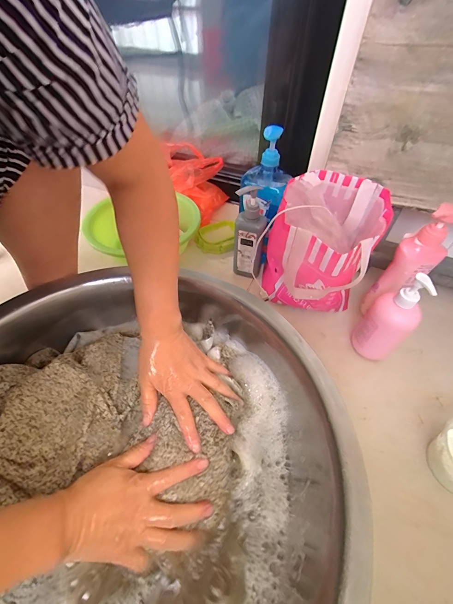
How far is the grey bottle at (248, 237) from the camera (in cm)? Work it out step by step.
Opposite edges: (253, 186), (247, 277)
Real size ≈ 20.7 cm
Size in pixels = √((253 - 247)² + (277 - 186)²) = 91 px
Focal length ≈ 270 px
Depth = focal length · real size / size in pixels = 270 · 20.7 / 91 = 61.4 cm
